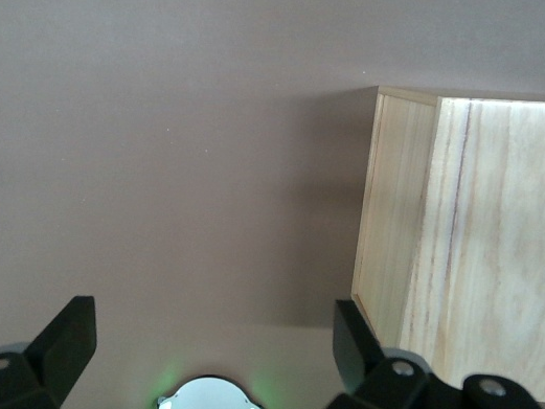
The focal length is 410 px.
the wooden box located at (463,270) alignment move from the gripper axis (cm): right 24.7, then down 6.8
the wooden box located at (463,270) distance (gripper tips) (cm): 36.5
